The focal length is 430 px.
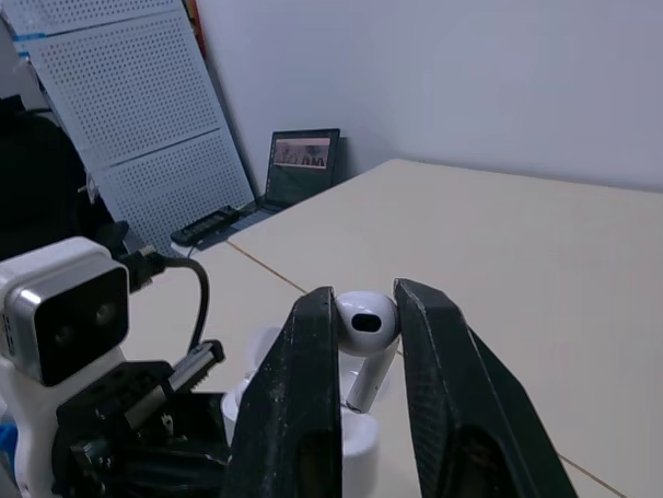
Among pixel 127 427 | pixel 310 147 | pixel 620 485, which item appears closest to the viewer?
pixel 127 427

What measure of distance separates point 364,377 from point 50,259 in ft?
0.43

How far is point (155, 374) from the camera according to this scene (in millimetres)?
182

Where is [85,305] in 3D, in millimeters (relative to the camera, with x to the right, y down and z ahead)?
(-96, 22, 163)

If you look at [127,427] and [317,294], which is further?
[127,427]

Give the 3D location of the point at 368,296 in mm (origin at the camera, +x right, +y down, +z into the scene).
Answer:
(8, 11, 98)

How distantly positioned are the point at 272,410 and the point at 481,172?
761 millimetres

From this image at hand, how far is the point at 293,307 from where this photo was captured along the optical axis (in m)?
0.08

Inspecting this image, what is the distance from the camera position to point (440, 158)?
2.653 ft

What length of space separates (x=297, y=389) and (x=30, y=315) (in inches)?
5.08

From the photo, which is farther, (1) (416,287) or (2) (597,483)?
(2) (597,483)

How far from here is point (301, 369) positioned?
2.65 inches

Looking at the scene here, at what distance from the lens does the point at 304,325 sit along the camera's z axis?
0.08m

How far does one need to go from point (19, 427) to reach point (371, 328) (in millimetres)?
164

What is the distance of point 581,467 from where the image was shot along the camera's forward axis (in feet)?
0.87

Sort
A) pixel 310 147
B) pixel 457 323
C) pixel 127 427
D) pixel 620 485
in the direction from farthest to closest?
pixel 310 147 → pixel 620 485 → pixel 127 427 → pixel 457 323

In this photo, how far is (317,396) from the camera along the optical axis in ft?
0.20

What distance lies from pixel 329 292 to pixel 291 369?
0.082 feet

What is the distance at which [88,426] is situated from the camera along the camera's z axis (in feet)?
0.53

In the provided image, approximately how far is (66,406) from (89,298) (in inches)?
1.88

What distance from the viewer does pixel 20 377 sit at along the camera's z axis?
0.16 m

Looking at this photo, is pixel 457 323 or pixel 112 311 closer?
pixel 457 323

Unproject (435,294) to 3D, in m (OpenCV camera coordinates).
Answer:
(0.021, 0.009, 0.088)
